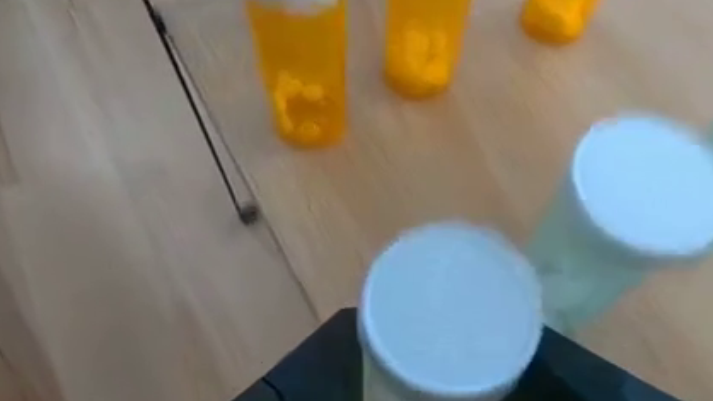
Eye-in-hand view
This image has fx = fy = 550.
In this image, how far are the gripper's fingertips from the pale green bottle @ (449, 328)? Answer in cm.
approx. 3.4 centimeters
